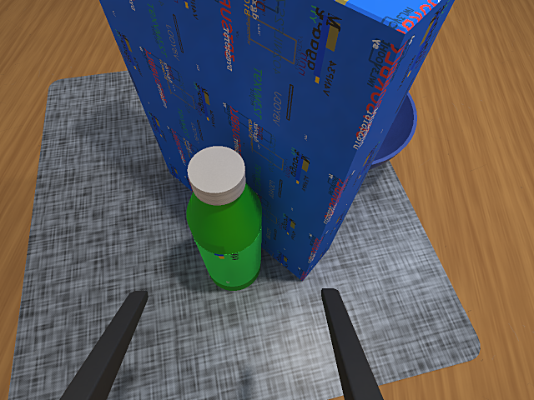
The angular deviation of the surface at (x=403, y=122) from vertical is 22°.
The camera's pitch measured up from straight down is 30°.
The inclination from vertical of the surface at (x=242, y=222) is 20°.
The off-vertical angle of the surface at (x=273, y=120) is 0°.
